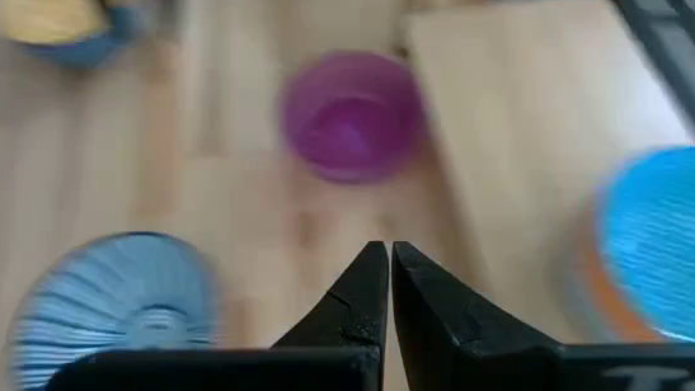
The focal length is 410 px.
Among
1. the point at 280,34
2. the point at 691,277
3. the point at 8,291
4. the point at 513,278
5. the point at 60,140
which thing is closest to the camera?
the point at 691,277

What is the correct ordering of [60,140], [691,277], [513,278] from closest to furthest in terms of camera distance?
[691,277] → [513,278] → [60,140]

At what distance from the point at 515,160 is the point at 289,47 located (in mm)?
251

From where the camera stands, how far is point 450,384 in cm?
6.5

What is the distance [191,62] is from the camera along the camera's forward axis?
41.5 centimetres

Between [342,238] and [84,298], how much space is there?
0.181m

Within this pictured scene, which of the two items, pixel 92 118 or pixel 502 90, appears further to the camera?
pixel 92 118

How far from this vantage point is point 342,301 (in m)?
0.072

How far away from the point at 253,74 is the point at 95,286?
0.764 ft

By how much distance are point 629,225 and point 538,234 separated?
3.23 inches

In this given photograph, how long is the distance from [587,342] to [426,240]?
0.413 feet

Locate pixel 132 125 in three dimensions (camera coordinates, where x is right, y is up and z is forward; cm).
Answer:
(-19.8, 6.5, 38.3)

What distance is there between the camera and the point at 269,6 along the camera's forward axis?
44.6cm

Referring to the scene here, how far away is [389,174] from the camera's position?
349 mm

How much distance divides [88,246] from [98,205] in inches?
3.52

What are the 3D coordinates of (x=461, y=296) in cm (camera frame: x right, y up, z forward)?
(2.1, -1.8, 7.4)

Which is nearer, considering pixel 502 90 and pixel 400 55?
pixel 502 90

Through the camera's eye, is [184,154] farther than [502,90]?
Yes

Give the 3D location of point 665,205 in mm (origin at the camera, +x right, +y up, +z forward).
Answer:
(162, -5, 203)

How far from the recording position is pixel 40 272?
1.062 ft

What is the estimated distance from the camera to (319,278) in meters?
0.308

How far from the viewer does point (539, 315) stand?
0.818ft

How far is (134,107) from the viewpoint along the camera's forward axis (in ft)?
1.289
